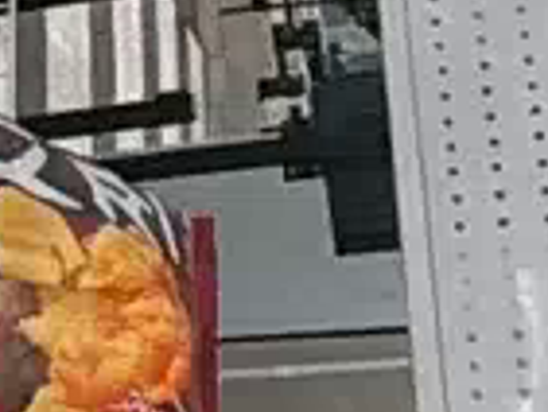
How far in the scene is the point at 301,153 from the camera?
1.459 metres

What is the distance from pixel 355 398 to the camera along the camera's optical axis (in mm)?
2130

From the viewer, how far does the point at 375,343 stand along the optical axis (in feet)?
7.238

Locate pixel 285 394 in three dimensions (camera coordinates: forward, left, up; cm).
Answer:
(215.8, -2.6, -48.4)

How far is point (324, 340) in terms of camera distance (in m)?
2.225

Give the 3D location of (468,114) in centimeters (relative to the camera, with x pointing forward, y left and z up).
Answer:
(51.8, -11.4, 5.4)

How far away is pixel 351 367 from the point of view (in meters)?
1.950

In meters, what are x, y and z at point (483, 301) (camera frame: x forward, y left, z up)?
(0.492, -0.118, -0.055)

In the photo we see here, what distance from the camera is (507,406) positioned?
1.560ft

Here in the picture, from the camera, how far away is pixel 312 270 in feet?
7.456

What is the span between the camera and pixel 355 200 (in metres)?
1.540

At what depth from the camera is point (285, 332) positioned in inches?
88.27
